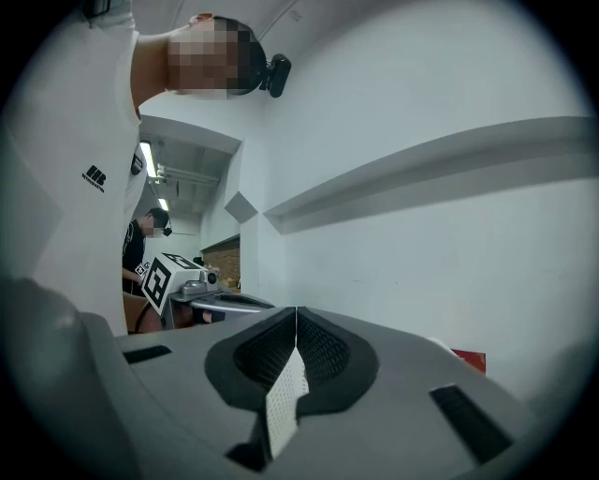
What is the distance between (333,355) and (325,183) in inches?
24.11

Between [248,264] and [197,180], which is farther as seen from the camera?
[197,180]

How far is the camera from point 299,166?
2.375ft

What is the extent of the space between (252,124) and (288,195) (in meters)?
0.985

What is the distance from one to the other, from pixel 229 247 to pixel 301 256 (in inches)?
64.72

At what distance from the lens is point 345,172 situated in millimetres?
509

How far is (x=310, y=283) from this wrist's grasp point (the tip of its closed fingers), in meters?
0.746

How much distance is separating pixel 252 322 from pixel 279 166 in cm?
95.9

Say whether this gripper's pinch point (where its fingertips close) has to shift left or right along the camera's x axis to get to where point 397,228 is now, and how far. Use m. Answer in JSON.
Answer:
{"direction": "right", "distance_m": 0.396}

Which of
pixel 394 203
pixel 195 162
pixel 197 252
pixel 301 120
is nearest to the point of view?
pixel 394 203

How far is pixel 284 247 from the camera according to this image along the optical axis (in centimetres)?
102.0

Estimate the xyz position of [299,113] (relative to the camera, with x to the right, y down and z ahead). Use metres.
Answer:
(0.004, -0.809, 0.778)

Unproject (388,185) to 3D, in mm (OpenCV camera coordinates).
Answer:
(381, -210, 524)

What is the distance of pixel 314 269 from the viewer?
0.798m

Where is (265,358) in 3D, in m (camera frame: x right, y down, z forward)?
(-0.020, 0.074, 0.067)

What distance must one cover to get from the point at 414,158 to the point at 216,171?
3100 millimetres

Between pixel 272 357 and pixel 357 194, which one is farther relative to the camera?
pixel 357 194

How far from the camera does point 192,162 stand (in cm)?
213.8

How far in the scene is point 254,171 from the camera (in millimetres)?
1012

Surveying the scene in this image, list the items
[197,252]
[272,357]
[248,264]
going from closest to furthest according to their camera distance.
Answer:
[272,357] < [248,264] < [197,252]

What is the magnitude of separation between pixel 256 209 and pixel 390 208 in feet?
2.764

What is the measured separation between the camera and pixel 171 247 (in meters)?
3.497

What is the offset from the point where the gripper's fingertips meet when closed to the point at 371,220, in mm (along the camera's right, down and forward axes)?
(321, -113, 471)

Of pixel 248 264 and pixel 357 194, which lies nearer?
pixel 357 194

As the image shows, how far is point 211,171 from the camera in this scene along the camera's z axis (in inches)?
95.55

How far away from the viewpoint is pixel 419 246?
0.426 meters

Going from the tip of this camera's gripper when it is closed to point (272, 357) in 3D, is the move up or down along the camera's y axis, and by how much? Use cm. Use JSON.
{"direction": "down", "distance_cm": 2.6}
